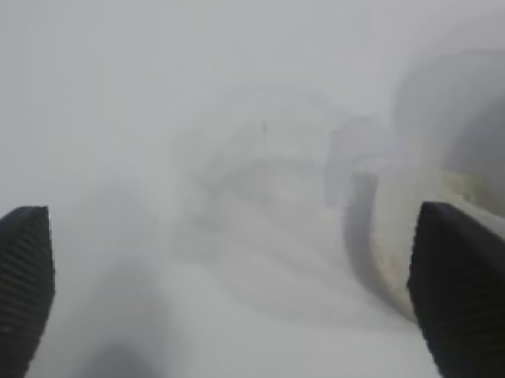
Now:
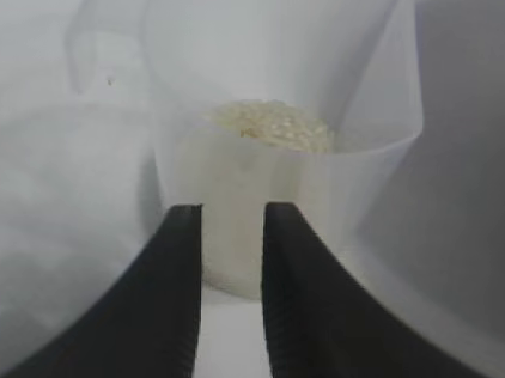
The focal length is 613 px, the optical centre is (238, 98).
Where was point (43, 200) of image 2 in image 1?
[198, 212]
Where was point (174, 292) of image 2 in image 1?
on the gripper
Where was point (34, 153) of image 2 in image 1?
[192, 176]
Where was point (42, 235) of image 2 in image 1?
[196, 238]
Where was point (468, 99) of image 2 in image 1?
out of view
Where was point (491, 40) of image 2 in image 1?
out of view
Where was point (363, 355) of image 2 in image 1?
on the gripper
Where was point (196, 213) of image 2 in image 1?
on the gripper
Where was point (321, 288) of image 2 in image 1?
on the gripper
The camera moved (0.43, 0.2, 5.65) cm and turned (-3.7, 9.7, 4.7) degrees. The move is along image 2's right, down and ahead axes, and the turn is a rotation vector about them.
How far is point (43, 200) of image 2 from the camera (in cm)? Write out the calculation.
Same point in image 1: (198, 212)
Lens distortion: small
Corrected for the turn = (198, 212) rotated by (3.7, -9.7, -4.7) degrees = (101, 181)
Parallax in x = 101 − 43 = 58 px
Pixels from centre = 101 − 238 = -137 px
Depth = (focal length × move right − pixels from centre × move ahead) ÷ parallax = (613 × 0.43 − (-137) × 5.65) ÷ 58 = (263.59 − (-774.05)) ÷ 58 = 1037.64 ÷ 58 = 17.9 cm
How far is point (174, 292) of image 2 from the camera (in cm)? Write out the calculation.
Same point in image 1: it moves with the camera, so can't triangulate
Estimated depth ≈ 8.6 cm
